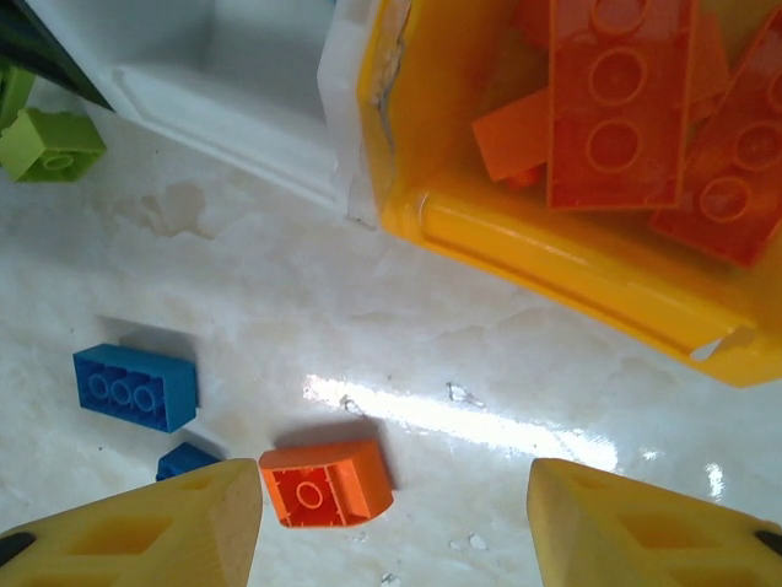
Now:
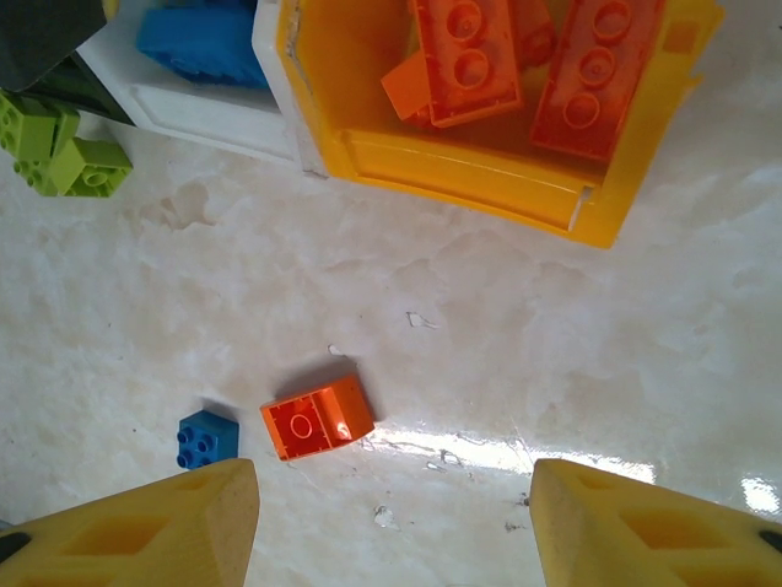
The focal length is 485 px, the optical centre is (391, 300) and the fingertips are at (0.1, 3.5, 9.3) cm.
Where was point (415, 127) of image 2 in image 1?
[508, 189]
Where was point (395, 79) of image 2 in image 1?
[494, 127]
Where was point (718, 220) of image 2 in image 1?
out of view
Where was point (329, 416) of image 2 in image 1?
[344, 489]
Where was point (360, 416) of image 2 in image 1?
[380, 491]
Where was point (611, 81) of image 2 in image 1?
[773, 168]
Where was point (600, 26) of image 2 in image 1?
[779, 94]
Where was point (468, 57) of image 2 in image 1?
[612, 127]
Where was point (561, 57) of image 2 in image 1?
[715, 123]
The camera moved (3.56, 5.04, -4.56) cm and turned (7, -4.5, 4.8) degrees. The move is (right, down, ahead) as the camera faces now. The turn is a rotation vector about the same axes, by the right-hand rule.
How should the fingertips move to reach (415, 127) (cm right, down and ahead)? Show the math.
In image 1: (508, 189)
Lens distortion: small
With the camera's turn undone = (508, 189) rotated by (-7, 4.5, -4.8) degrees = (539, 237)
Shift in x = 539 - 415 = 124 px
Pixels from centre = 539 - 391 = 148 px
Depth = (focal length * move right - pixels from centre * move ahead) / shift = (485 * 3.56 - 148 * (-4.56)) / 124 = (1726.6 - (-674.88)) / 124 = 2401.48 / 124 = 19.4 cm
Right of the camera = (x - centre x) * depth / focal length = (415 - 391) * 19.4 / 485 = 1.0 cm
Down from the camera = (y - centre y) * depth / focal length = (127 - 300) * 19.4 / 485 = -6.9 cm
From the fingertips = (right, down, depth) - fingertips = (1.0, -6.9, 19.4) - (0.1, 3.5, 9.3) = (0.9, -10.4, 10.1) cm
Between the fingers? no
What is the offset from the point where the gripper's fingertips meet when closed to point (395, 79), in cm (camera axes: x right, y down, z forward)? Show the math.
In image 1: (494, 127)
Lens distortion: small
With the camera's turn undone = (494, 127) rotated by (-7, 4.5, -4.8) degrees = (518, 179)
Shift in x = 518 - 395 = 123 px
Pixels from centre = 518 - 391 = 127 px
Depth = (focal length * move right - pixels from centre * move ahead) / shift = (485 * 3.56 - 127 * (-4.56)) / 123 = (1726.6 - (-579.12)) / 123 = 2305.72 / 123 = 18.7 cm
Right of the camera = (x - centre x) * depth / focal length = (395 - 391) * 18.7 / 485 = 0.2 cm
Down from the camera = (y - centre y) * depth / focal length = (79 - 300) * 18.7 / 485 = -8.5 cm
From the fingertips = (right, down, depth) - fingertips = (0.2, -8.5, 18.7) - (0.1, 3.5, 9.3) = (0.1, -12.0, 9.4) cm
Between the fingers? no
